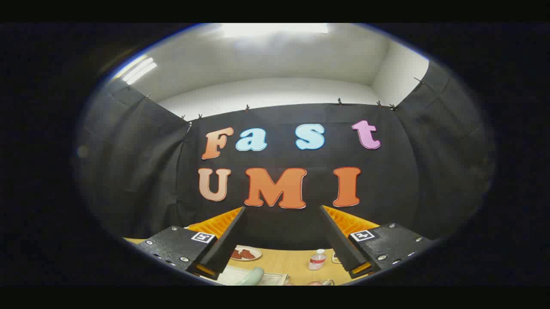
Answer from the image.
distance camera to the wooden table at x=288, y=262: 17 inches
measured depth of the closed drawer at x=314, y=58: Not found
